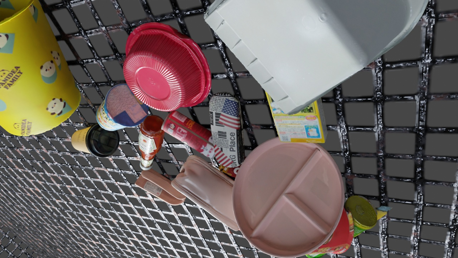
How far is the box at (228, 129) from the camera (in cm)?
66.9
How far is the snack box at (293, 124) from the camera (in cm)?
58.6
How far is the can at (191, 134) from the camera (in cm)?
72.8
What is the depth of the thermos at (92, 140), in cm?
88.7
